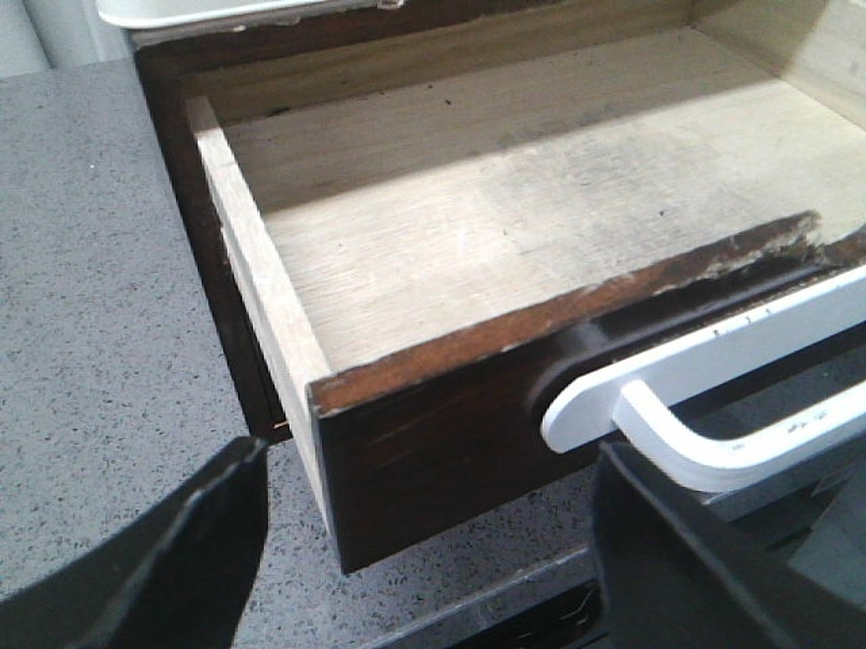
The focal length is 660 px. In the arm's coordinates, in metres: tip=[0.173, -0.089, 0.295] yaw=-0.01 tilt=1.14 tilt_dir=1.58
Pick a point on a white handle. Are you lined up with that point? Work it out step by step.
White handle: at (698, 463)
Spot straight below the gripper: (433, 643)
Error right in the picture ≈ 0.062 m
Error up in the picture ≈ 0.025 m
Picture right, in the arm's axes = (cos(yaw), sin(yaw)) = (cos(-0.01), sin(-0.01)) = (1.000, -0.010)
Picture up, in the arm's axes = (-sin(yaw), cos(yaw)) = (0.010, 1.000)
Move = error right × picture right + error up × picture up = 0.062 × (1.000, -0.010) + 0.025 × (0.010, 1.000) = (0.062, 0.024) m
Goal = tip + move = (0.173, -0.089) + (0.062, 0.024) = (0.235, -0.065) m
Length of the move = √(0.062² + 0.024²) = 0.066 m
Lined up (within 0.02 m)? 0.066 ≥ 0.02, so no
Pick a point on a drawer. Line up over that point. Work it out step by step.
Drawer: at (447, 192)
Spot straight below the gripper: (433, 643)
Error right in the picture ≈ 0.004 m
Error up in the picture ≈ 0.185 m
Picture right, in the arm's axes = (cos(yaw), sin(yaw)) = (cos(-0.01), sin(-0.01)) = (1.000, -0.010)
Picture up, in the arm's axes = (-sin(yaw), cos(yaw)) = (0.010, 1.000)
Move = error right × picture right + error up × picture up = 0.004 × (1.000, -0.010) + 0.185 × (0.010, 1.000) = (0.006, 0.185) m
Goal = tip + move = (0.173, -0.089) + (0.006, 0.185) = (0.179, 0.096) m
Length of the move = √(0.006² + 0.185²) = 0.185 m
Already lined up (within 0.02 m)? 0.185 ≥ 0.02, so no
